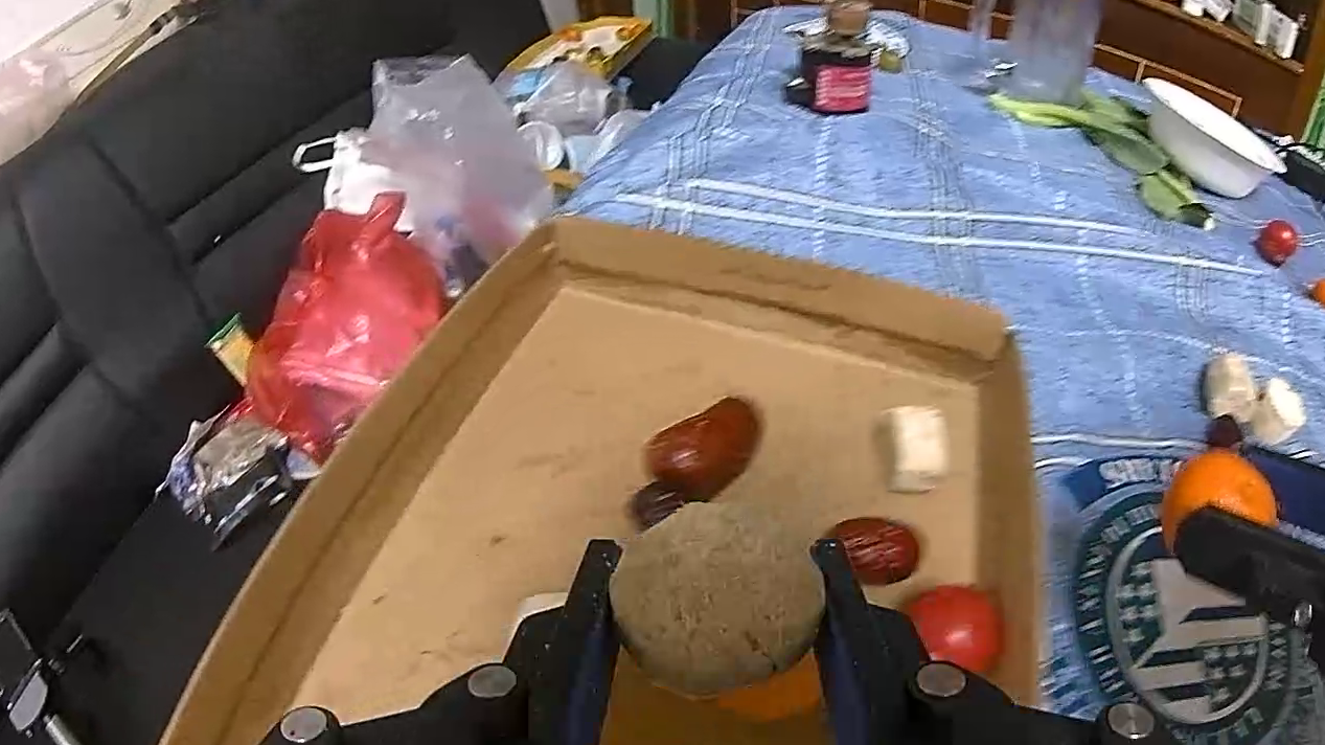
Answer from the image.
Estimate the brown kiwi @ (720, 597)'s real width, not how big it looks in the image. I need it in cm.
About 3.3 cm.
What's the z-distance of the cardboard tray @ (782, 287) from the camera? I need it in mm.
About 261 mm.
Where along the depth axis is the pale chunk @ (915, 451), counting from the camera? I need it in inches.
About 8.1 in.
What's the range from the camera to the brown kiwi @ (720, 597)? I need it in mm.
About 95 mm.
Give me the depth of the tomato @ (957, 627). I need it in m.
About 0.161 m.
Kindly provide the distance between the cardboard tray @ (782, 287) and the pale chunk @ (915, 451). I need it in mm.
About 92 mm.
